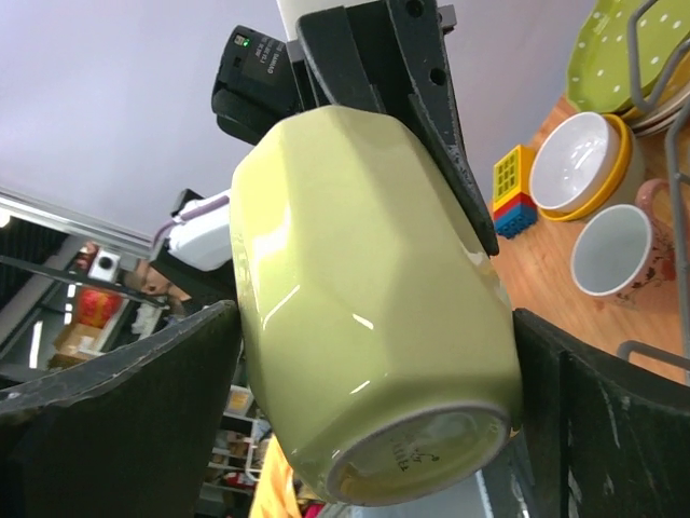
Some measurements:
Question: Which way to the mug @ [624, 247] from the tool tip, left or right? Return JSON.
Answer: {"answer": "right"}

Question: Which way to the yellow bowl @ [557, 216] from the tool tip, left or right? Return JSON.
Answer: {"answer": "right"}

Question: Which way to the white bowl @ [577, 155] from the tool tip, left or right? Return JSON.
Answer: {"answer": "right"}

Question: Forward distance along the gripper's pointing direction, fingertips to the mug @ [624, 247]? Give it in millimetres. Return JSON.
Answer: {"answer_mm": 176}

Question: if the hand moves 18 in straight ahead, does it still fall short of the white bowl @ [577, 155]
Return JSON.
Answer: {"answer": false}

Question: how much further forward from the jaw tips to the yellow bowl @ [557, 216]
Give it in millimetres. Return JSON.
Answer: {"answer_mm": 273}

